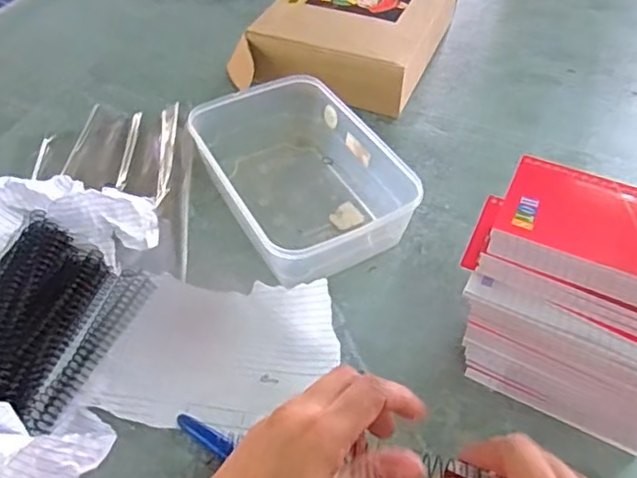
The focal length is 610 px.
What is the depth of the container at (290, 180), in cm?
62.2
